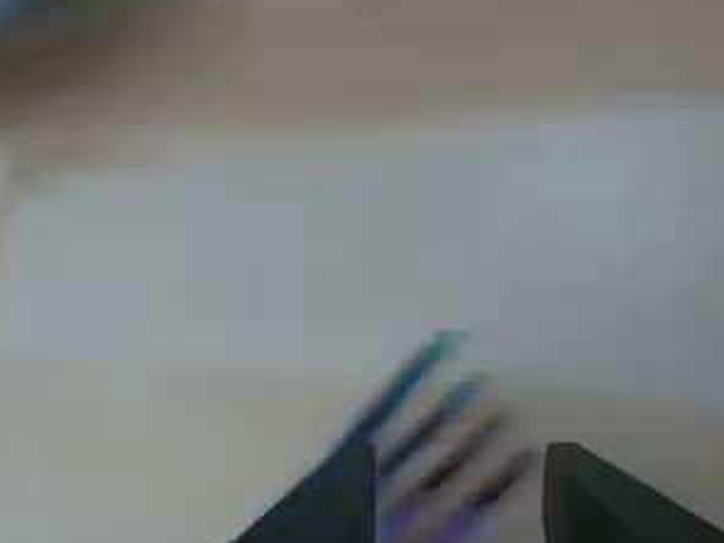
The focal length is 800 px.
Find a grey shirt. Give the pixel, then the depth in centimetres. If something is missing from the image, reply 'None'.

None

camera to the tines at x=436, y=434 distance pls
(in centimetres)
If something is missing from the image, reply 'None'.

Around 13.2 cm.

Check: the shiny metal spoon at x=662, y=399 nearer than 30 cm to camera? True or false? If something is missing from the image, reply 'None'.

None

